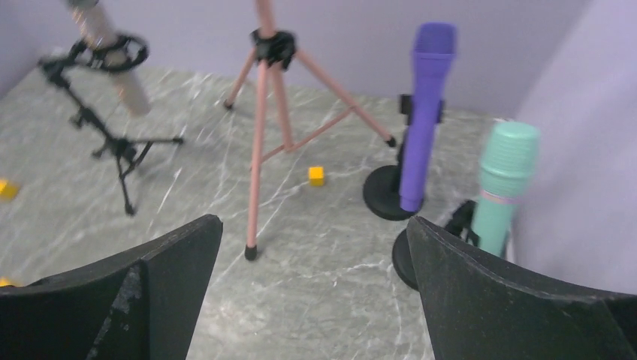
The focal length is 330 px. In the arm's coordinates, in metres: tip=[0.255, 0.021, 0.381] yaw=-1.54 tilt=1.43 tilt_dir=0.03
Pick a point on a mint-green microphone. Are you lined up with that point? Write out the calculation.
Mint-green microphone: pixel (507, 163)
Where the gripper would land if lowered straight down: (329, 330)
Offset right in the picture ≈ 0.161 m
Offset up in the picture ≈ 0.097 m
Picture right, in the arm's axes = (cos(yaw), sin(yaw)) = (cos(-1.54), sin(-1.54)) = (0.031, -1.000)
Picture up, in the arm's axes = (-sin(yaw), cos(yaw)) = (1.000, 0.031)
Move = offset right × picture right + offset up × picture up = 0.161 × (0.031, -1.000) + 0.097 × (1.000, 0.031) = (0.102, -0.158) m
Target = tip + move = (0.255, 0.021) + (0.102, -0.158) = (0.357, -0.137) m
Length of the move = √(0.102² + (-0.158)²) = 0.188 m
Lined up (within 0.02 m)? 0.188 ≥ 0.02, so no
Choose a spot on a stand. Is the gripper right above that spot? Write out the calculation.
Stand: pixel (275, 50)
Where the gripper would land if lowered straight down: (329, 330)
Offset right in the picture ≈ -0.059 m
Offset up in the picture ≈ 0.286 m
Picture right, in the arm's axes = (cos(yaw), sin(yaw)) = (cos(-1.54), sin(-1.54)) = (0.031, -1.000)
Picture up, in the arm's axes = (-sin(yaw), cos(yaw)) = (1.000, 0.031)
Move = offset right × picture right + offset up × picture up = -0.059 × (0.031, -1.000) + 0.286 × (1.000, 0.031) = (0.284, 0.068) m
Target = tip + move = (0.255, 0.021) + (0.284, 0.068) = (0.539, 0.089) m
Length of the move = √(0.284² + 0.068²) = 0.292 m
Lined up (within 0.02 m)? 0.292 ≥ 0.02, so no
